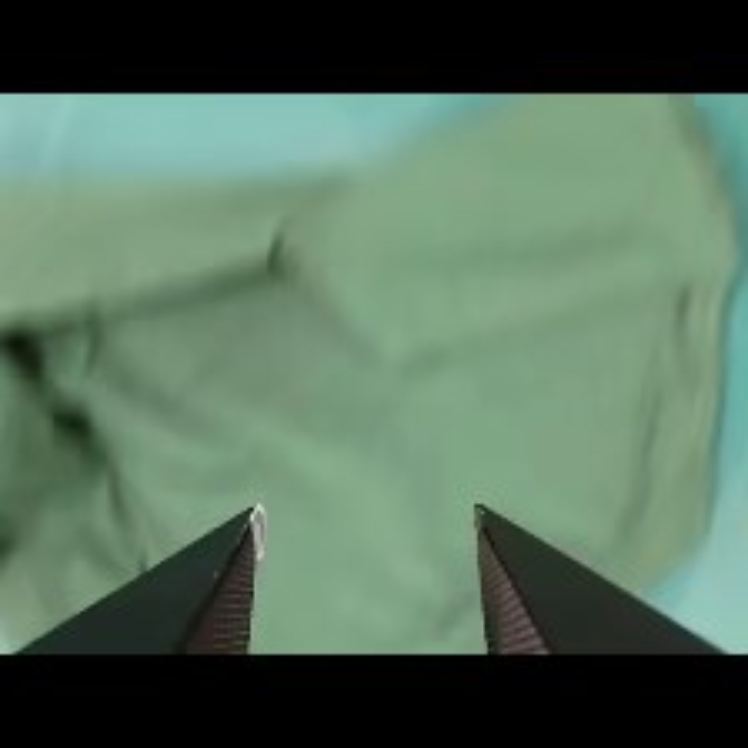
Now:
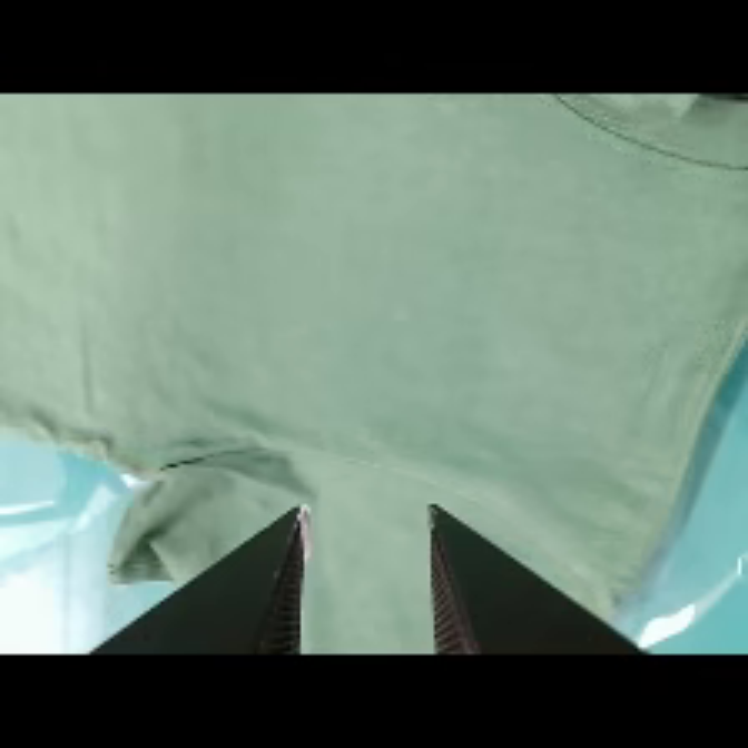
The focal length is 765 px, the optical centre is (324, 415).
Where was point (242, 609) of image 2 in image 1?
on the gripper
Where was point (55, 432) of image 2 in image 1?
out of view
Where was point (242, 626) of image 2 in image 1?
on the gripper
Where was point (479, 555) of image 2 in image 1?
on the gripper
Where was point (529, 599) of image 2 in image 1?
on the gripper
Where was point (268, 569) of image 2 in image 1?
on the gripper
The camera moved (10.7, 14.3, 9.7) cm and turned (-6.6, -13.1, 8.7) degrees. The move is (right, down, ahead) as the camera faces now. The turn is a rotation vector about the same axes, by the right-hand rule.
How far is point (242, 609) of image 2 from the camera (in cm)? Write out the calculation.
In image 1: it moves with the camera, so can't triangulate
Depth ≈ 11.9 cm
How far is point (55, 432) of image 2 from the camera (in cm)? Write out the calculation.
In image 1: out of view, so can't triangulate
Depth ≈ 38.7 cm
